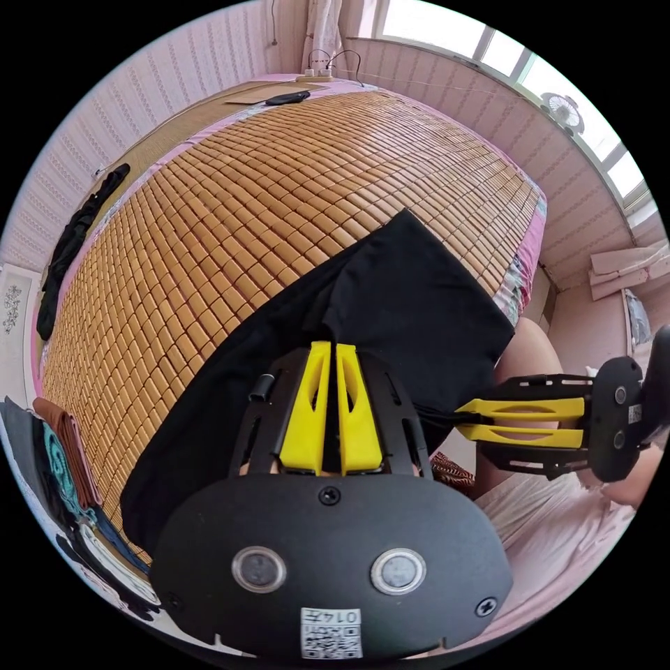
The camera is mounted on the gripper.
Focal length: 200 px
For the log: distance between the bamboo mat seen at (230, 209) and pixel (391, 207)? Report lengths in mm. -> approximately 280 millimetres
The black pants seen at (391, 307) nearer to the lens than pixel (280, 176)? -> yep
Give me the direct distance from the black pants seen at (391, 307) to pixel (280, 176). Report lengths in mm. -> approximately 323 millimetres
I want to know how far pixel (391, 207) is from the camera. Report lengths in mm. -> approximately 278 millimetres
Range to the bamboo mat seen at (230, 209)? Report lengths in mm. -> approximately 269 millimetres
Please estimate how far pixel (216, 204) lies from pixel (456, 338). Report lengths in mm. -> approximately 469 millimetres
What's the depth of pixel (328, 203) in this frame? Report lengths in mm. -> approximately 274 millimetres
How far from pixel (327, 278) is pixel (328, 203)? Report lengths in mm. -> approximately 150 millimetres
